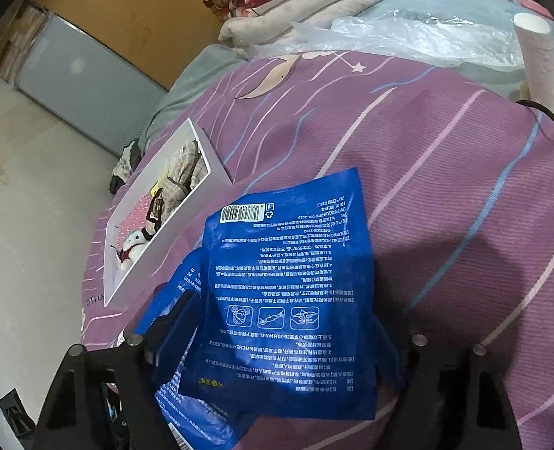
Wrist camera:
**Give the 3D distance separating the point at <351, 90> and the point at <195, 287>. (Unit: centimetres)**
roughly 18.6 centimeters

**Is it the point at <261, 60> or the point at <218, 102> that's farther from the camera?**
the point at <218, 102>

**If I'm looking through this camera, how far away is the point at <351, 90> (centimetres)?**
roughly 16.1 centimeters

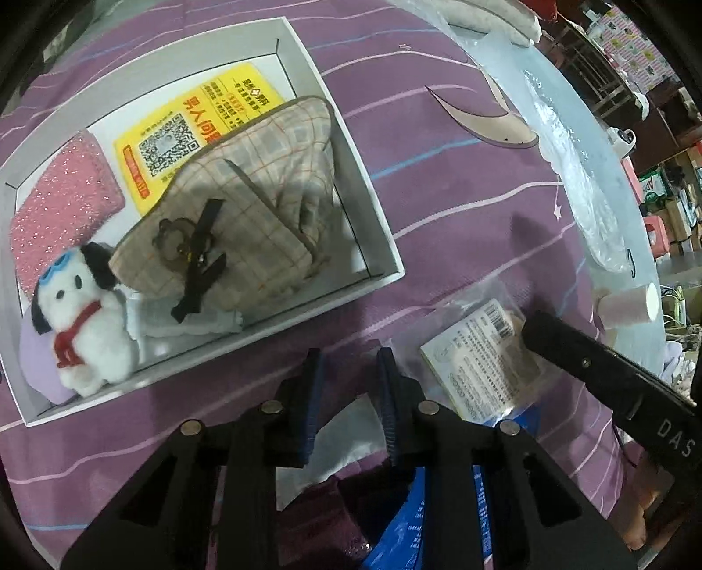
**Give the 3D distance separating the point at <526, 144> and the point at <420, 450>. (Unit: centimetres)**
roughly 21.2 centimeters

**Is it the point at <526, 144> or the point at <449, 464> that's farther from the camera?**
the point at <526, 144>

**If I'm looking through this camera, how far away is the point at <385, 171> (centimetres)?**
roughly 14.9 centimeters

